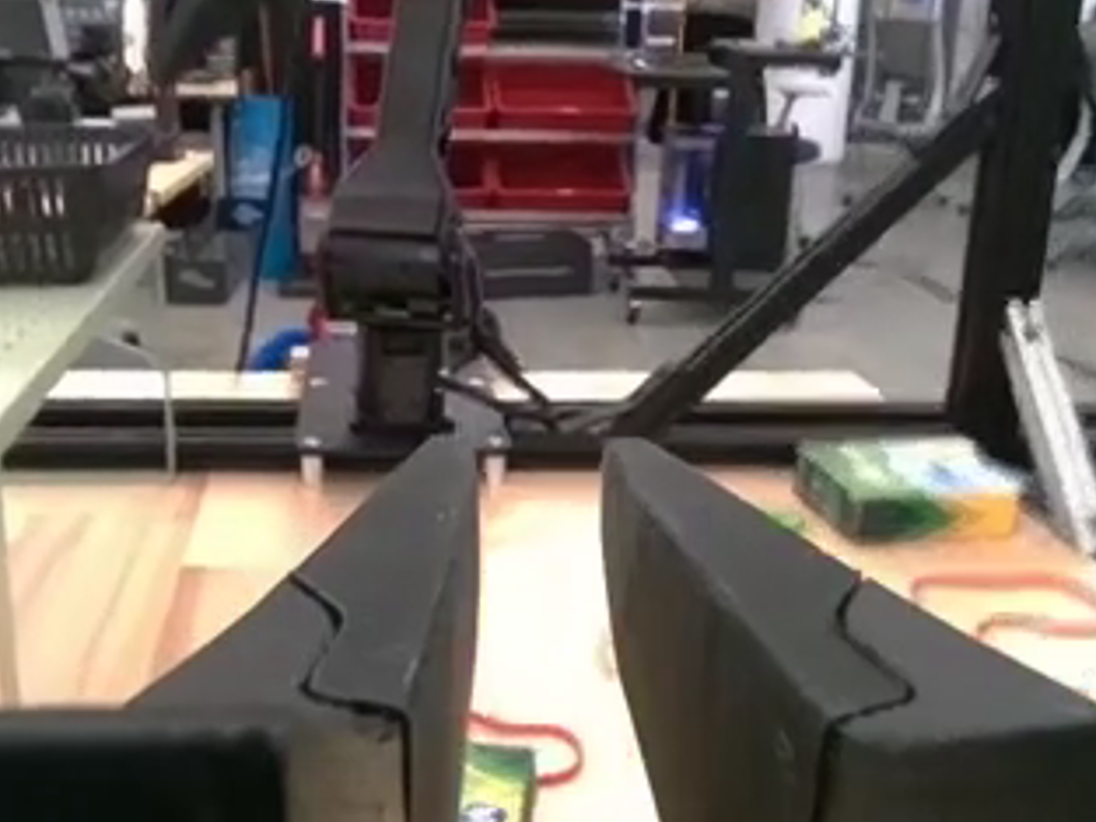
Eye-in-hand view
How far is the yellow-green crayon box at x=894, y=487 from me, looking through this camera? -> roughly 0.609 m
